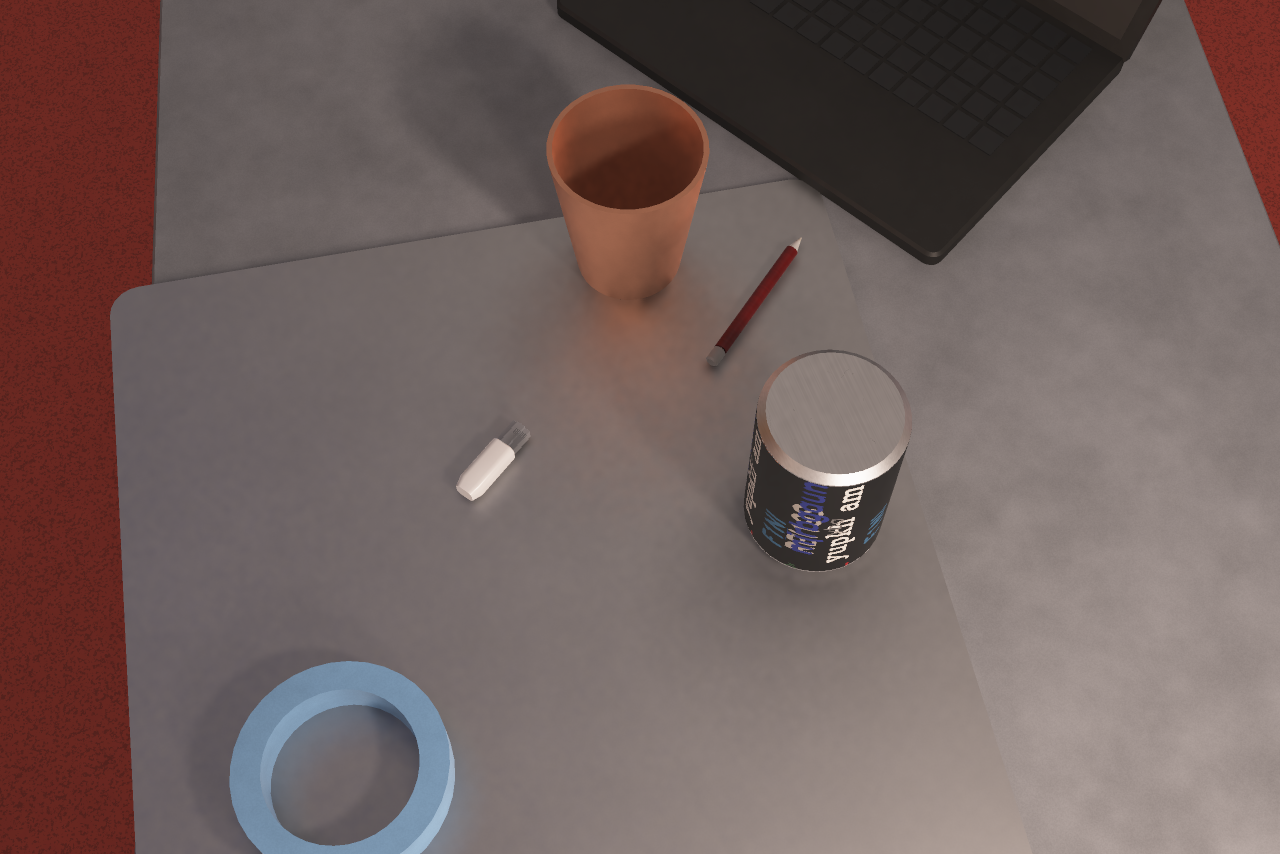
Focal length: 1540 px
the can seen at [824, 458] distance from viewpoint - 71.9 centimetres
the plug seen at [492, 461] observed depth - 82.8 centimetres
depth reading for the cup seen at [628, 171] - 88.6 centimetres
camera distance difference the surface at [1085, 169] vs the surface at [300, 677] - 18.1 centimetres
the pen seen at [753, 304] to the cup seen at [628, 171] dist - 10.5 centimetres
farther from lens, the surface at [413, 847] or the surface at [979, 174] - the surface at [979, 174]
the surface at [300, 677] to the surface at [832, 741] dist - 26.5 centimetres
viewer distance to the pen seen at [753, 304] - 88.1 centimetres
